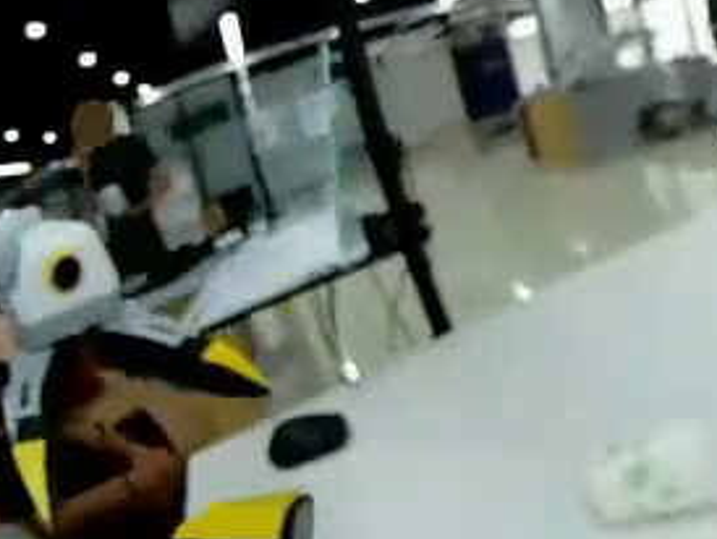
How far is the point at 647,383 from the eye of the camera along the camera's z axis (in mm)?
451

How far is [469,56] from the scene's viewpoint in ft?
16.56

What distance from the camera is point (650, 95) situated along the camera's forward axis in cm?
446.8

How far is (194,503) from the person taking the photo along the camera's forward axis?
0.56 m

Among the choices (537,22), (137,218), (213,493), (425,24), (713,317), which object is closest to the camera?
(713,317)

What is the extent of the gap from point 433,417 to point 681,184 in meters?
3.78

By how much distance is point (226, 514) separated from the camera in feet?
0.35

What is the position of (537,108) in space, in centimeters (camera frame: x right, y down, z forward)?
(160.6, -151.2, 482.4)

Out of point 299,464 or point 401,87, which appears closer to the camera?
point 299,464

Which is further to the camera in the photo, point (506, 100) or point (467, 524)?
point (506, 100)

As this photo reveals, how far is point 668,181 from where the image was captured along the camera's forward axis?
3646mm

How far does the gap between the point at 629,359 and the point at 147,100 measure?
634.3 centimetres

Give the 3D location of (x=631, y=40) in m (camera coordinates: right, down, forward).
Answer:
(2.465, -2.239, 4.516)

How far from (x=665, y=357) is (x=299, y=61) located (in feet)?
18.16

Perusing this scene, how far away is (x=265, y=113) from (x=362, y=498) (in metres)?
5.59

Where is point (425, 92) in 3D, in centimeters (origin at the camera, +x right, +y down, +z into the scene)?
(60.1, -176.1, 538.5)

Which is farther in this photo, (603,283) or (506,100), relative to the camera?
(506,100)

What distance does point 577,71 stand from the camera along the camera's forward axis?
15.611 feet

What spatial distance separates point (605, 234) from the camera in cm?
310.6

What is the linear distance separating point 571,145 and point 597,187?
2.670 feet

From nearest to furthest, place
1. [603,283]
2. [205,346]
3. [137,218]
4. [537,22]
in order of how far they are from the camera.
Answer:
[205,346]
[603,283]
[137,218]
[537,22]

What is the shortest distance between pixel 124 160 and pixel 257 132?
3.38 m

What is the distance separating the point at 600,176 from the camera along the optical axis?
441.1 cm
